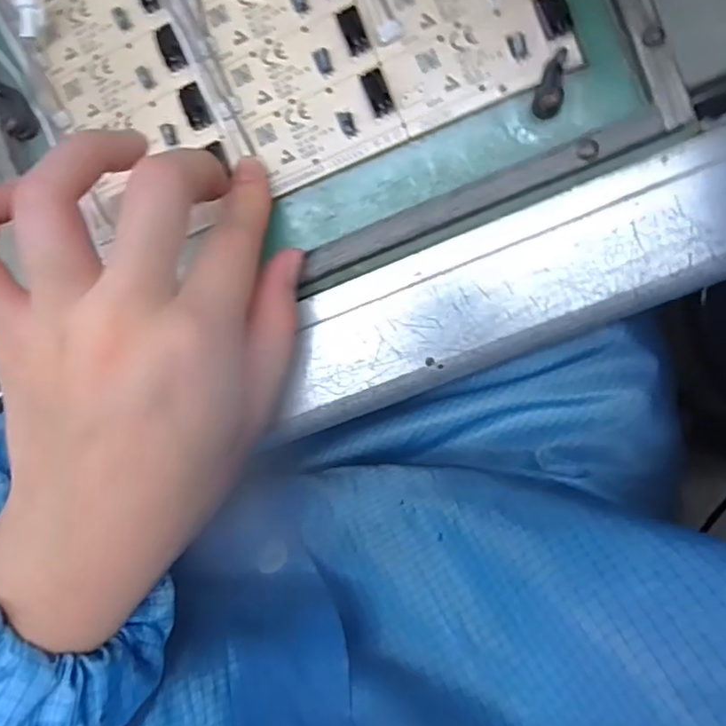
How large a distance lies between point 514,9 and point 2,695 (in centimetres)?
27.3

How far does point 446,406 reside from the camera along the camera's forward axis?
46.2 centimetres

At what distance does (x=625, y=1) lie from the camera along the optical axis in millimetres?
208

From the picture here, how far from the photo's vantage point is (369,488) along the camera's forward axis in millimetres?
353

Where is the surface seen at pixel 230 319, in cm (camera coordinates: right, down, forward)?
(-4.1, -1.4, 18.4)

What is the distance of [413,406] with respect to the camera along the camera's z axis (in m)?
0.464

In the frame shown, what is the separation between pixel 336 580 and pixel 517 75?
0.249 m

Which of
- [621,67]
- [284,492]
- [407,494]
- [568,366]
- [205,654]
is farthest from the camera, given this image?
[568,366]

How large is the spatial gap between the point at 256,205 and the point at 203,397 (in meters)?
0.075

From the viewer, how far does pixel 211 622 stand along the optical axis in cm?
29.1

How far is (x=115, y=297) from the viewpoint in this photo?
0.166 meters

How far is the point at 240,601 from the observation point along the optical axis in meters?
0.309

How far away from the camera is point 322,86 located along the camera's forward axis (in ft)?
0.737

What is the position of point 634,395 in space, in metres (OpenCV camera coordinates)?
(0.185, 0.021, 0.449)

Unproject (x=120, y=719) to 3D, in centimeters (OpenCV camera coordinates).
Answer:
(-7.9, 11.5, 20.1)

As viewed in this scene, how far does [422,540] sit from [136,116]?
0.233 metres

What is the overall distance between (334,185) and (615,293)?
0.351 ft

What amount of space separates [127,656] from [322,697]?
0.089 m

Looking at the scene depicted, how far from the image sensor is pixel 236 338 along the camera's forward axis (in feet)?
0.615

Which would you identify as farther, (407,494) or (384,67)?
(407,494)

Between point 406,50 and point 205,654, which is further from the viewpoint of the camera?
point 205,654

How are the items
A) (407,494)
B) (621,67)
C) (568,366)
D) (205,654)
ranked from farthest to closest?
(568,366) > (407,494) > (205,654) > (621,67)
